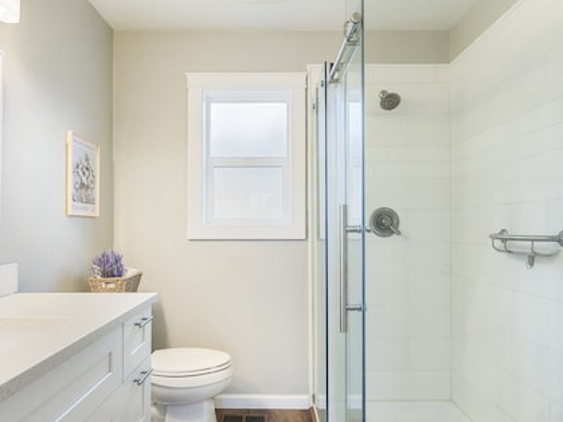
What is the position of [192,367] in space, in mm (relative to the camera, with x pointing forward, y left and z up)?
(1883, 442, -782)

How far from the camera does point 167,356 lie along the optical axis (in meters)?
2.03

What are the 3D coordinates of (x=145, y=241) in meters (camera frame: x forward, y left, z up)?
(2.47, 0.87, -0.20)

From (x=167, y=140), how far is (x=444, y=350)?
2094 millimetres

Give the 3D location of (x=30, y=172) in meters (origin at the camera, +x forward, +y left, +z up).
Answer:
(1.67, 1.08, 0.16)

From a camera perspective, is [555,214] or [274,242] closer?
[555,214]

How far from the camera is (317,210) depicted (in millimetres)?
2284

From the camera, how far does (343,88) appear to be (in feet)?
5.84

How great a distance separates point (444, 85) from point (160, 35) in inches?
69.4

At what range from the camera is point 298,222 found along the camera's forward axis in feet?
8.10

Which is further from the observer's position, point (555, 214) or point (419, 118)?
point (419, 118)

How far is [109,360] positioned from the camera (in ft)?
3.72

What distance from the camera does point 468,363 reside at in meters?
2.07

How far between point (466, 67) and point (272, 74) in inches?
44.3

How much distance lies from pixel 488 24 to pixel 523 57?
334mm

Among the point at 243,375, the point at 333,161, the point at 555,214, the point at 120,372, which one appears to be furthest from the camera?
the point at 243,375

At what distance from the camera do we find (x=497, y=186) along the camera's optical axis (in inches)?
75.7

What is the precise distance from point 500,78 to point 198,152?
1709mm

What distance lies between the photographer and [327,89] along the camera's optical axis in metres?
2.06

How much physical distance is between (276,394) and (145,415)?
1154 mm

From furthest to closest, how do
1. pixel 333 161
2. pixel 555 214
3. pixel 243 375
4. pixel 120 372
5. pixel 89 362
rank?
pixel 243 375 → pixel 333 161 → pixel 555 214 → pixel 120 372 → pixel 89 362

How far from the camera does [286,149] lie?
2.55 m
